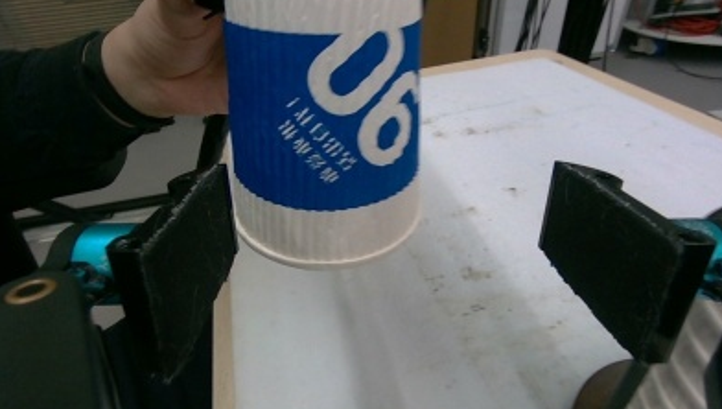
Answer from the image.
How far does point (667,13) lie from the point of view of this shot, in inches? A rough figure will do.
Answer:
102 in
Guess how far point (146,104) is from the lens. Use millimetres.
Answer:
246 mm
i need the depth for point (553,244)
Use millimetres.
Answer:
103 mm
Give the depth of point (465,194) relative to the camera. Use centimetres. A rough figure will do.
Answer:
38 cm
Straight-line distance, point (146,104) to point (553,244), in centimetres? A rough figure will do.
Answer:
24 cm
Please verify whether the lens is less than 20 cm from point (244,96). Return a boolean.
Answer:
true
